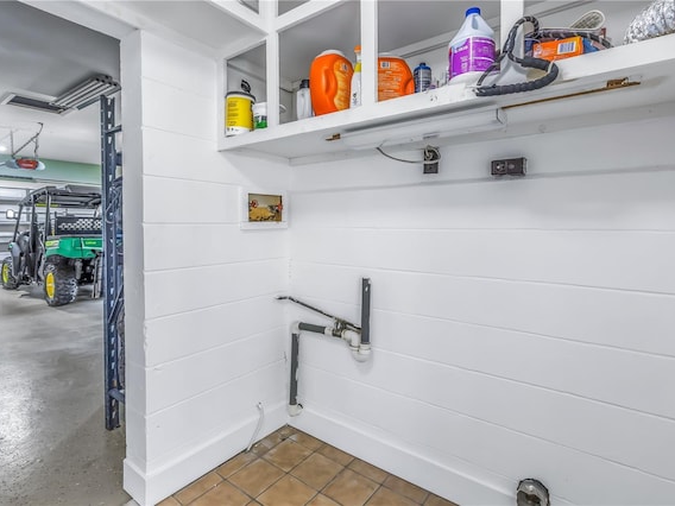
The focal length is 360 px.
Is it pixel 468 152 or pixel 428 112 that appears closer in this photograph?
pixel 428 112

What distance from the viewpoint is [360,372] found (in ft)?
6.60

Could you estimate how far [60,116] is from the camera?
15.2ft

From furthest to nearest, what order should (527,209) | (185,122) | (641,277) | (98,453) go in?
(98,453)
(185,122)
(527,209)
(641,277)

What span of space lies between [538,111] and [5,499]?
2.85 meters

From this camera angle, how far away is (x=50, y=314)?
18.0ft

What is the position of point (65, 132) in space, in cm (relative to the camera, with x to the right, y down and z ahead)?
(-400, -179, 553)

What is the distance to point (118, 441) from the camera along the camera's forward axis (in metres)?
2.23

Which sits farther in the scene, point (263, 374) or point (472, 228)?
point (263, 374)

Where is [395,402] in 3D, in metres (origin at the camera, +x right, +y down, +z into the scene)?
(0.31, 0.78, 1.87)

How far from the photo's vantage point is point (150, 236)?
65.4 inches

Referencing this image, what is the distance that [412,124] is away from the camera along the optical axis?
1340mm

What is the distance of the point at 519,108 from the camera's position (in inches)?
47.9

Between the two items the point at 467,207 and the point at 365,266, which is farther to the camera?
the point at 365,266

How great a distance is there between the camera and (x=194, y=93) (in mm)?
1816

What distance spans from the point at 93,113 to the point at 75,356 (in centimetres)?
286

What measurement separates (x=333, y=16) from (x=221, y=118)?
0.74m

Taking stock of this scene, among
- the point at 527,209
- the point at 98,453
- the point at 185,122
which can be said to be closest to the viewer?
the point at 527,209

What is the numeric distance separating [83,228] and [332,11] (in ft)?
22.2

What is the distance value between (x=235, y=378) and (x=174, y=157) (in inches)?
47.7

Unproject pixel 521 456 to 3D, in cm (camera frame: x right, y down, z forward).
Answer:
(78, 87, 149)

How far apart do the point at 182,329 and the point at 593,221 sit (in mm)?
1847

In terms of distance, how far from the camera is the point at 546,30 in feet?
3.36
